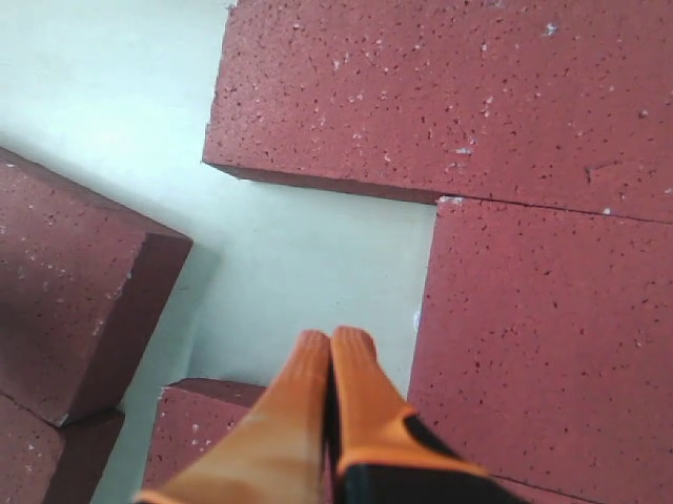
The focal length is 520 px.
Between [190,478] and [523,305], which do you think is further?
[523,305]

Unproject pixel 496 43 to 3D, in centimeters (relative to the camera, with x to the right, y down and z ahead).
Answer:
(7.6, -8.7, 24.4)

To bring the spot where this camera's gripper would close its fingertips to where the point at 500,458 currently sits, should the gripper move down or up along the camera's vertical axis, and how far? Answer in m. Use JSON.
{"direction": "down", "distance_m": 0.067}

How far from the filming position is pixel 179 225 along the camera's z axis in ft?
1.096

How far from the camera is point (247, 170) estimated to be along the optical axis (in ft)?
0.919

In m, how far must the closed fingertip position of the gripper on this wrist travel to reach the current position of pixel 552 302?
0.143

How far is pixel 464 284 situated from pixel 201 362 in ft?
0.572

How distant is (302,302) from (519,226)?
0.442 ft

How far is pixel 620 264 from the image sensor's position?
0.221 metres

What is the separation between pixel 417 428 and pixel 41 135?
1.231 feet

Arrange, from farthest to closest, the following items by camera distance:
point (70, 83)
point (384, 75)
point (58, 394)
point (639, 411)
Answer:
point (70, 83) > point (58, 394) > point (384, 75) > point (639, 411)

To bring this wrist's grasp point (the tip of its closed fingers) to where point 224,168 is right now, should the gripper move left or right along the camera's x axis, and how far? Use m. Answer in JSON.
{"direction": "left", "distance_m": 0.060}

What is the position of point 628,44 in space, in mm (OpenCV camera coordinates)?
(129, -81, 229)

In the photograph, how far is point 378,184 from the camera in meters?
0.252

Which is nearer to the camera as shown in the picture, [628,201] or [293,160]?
[628,201]

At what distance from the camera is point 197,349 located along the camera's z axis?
0.323 meters

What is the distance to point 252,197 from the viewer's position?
32.3 centimetres

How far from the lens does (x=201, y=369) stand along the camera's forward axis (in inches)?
12.64

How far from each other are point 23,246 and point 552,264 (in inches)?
11.16

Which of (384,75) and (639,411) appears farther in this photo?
(384,75)

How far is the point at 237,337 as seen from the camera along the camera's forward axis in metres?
0.317

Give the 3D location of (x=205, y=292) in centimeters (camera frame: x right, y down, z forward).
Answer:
(-8.1, 3.9, 32.5)

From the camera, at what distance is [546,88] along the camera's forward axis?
23.6 centimetres

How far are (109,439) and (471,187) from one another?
0.871ft

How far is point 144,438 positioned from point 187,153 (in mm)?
181

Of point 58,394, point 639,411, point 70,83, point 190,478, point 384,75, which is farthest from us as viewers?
point 70,83

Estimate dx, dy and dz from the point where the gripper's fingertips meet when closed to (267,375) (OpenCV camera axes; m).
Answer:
(-0.039, 0.055, 0.189)
